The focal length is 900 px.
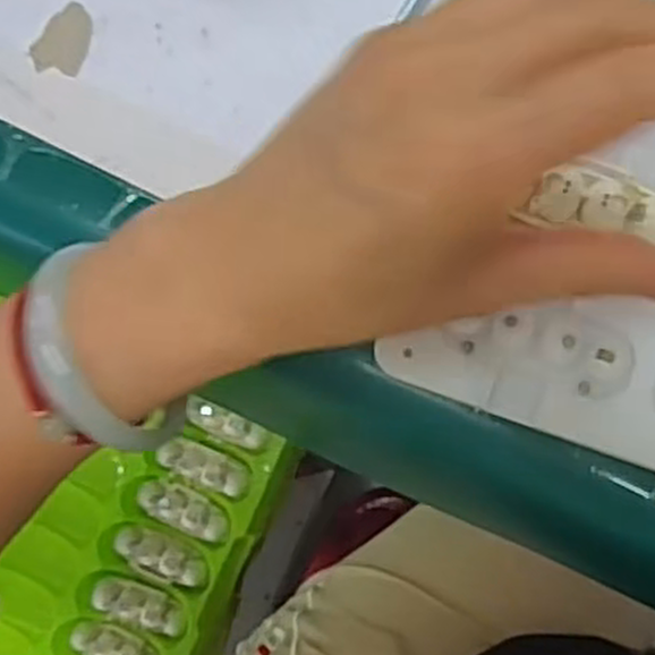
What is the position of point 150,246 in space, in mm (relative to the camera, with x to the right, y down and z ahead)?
(-44, -21, 234)

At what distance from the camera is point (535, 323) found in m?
0.28

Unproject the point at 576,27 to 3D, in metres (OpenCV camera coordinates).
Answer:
(0.055, -0.066, 0.192)

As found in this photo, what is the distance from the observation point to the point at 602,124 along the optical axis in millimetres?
184

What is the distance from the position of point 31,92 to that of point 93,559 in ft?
1.09

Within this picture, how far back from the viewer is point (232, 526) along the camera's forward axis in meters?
0.57

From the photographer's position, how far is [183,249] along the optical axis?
0.746ft

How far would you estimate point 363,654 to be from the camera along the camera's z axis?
17.34 inches

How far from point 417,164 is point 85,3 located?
0.664 feet

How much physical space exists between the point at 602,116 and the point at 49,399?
15.7cm

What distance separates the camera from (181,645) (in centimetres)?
56.1

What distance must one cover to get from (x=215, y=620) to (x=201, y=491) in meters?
0.08

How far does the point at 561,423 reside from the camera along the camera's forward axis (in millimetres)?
284

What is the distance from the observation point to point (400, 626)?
1.430ft

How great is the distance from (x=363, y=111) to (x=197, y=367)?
0.08 m

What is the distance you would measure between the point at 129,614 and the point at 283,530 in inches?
14.69

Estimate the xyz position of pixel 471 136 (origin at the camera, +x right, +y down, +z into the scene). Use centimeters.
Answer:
(3.1, -4.0, 18.4)

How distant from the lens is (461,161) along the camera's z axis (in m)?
0.18
